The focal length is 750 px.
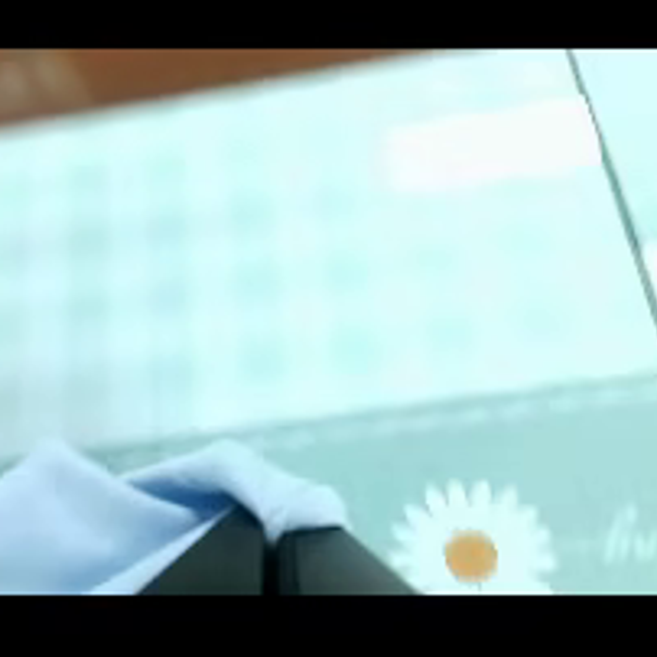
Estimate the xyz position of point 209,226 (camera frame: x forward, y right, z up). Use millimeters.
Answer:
(708, -113, 98)

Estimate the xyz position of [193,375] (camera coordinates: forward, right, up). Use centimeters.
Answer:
(63.8, -11.7, -4.1)

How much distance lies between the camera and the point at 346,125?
2.439ft

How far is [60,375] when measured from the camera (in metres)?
0.645

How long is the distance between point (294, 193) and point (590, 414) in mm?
328

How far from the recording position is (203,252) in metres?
0.695

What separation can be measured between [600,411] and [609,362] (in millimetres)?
44

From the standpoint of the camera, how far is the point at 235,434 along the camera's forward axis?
24.04 inches

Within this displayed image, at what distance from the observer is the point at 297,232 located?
696 mm

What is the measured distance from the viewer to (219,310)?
66.6 cm

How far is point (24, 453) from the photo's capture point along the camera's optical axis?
24.17 inches

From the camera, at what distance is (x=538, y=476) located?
57.7 cm

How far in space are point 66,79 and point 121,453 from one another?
1.431ft

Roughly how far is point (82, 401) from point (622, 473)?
43.9 centimetres

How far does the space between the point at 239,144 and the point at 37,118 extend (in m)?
0.226

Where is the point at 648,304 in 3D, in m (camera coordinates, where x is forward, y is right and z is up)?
(0.638, 0.261, 0.019)

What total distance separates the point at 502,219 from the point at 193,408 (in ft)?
1.051

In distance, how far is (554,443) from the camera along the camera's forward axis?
0.588m
